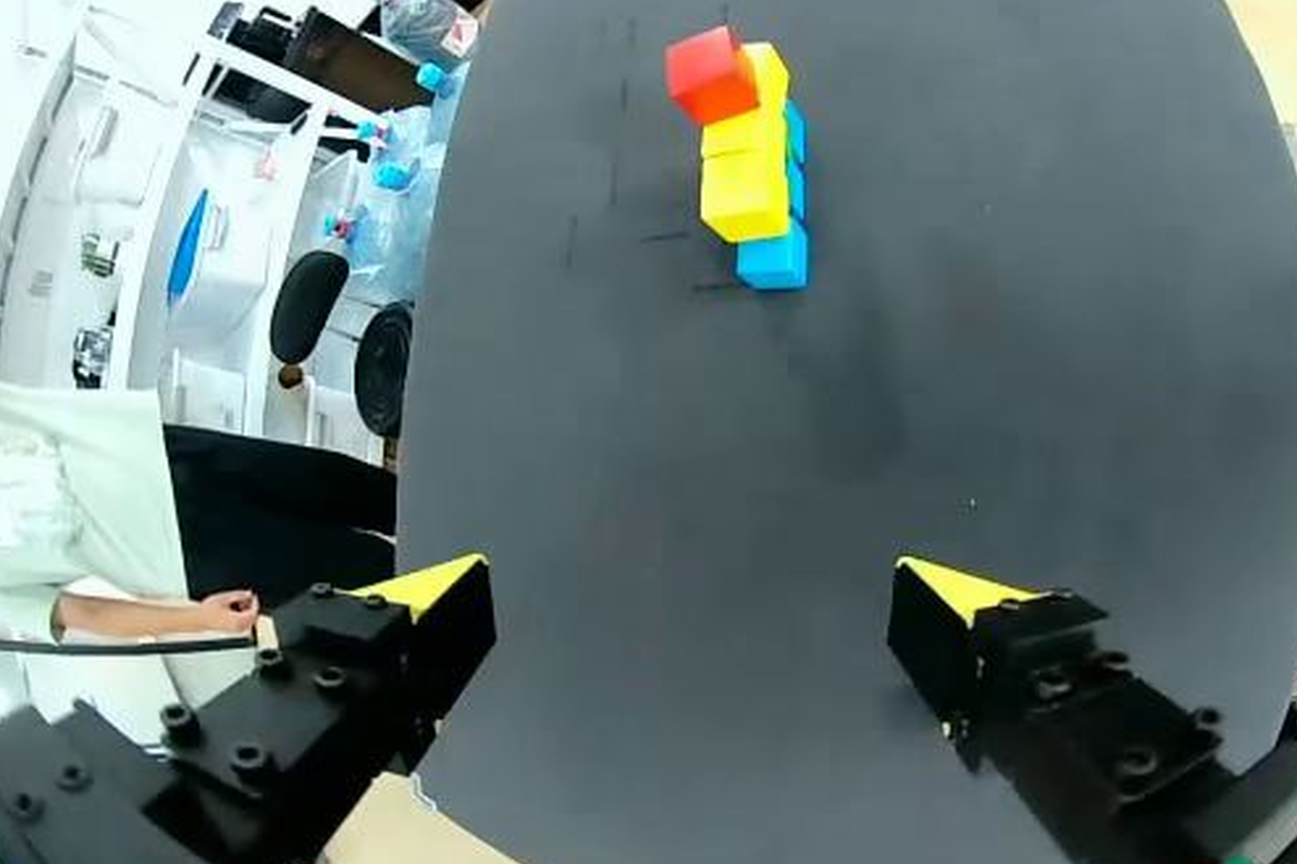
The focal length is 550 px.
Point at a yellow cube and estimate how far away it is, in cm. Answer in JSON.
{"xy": [746, 193], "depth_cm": 22.3}
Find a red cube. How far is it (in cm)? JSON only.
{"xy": [710, 77], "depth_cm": 20.4}
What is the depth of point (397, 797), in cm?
151.9
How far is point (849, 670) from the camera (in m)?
0.252
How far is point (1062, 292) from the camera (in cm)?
23.2
